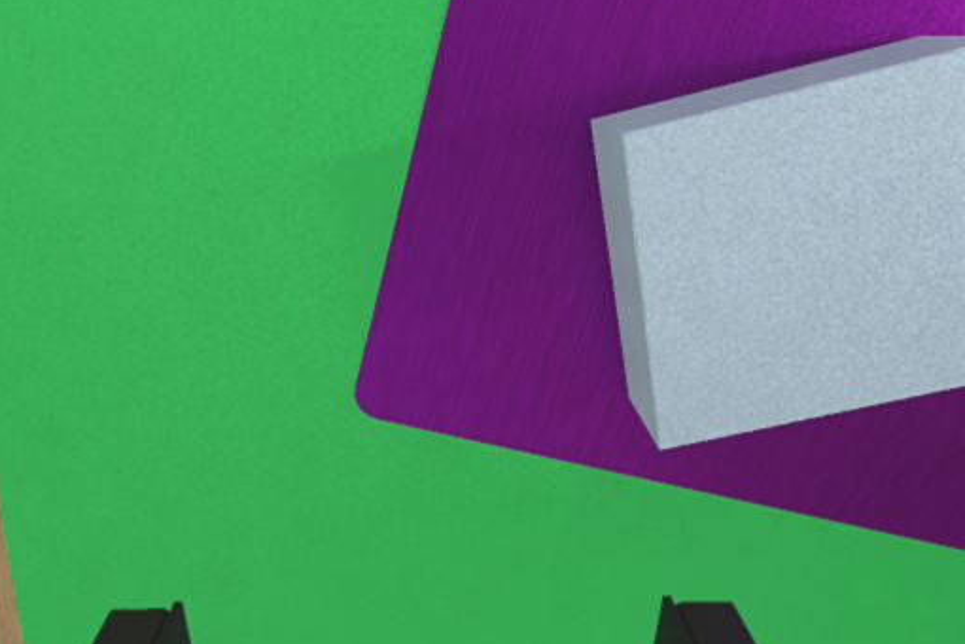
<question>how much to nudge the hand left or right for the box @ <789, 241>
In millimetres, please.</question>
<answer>123 millimetres right, more or less.</answer>
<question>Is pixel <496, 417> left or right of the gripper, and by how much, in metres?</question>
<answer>It comes to 0.033 metres right.</answer>
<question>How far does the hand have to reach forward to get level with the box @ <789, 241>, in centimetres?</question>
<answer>13.6 centimetres in the pointing direction.</answer>
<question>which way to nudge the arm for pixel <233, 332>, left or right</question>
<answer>Easy: left.</answer>
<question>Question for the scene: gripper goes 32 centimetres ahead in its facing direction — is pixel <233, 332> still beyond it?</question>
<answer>no</answer>
